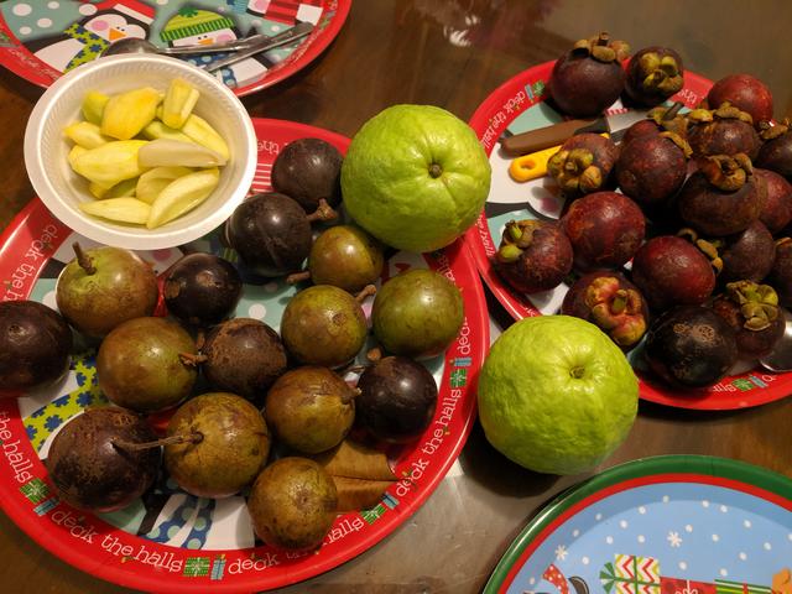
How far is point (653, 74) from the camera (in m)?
0.516
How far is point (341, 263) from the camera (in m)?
0.398
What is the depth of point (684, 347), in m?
0.387
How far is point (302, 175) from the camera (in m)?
0.417
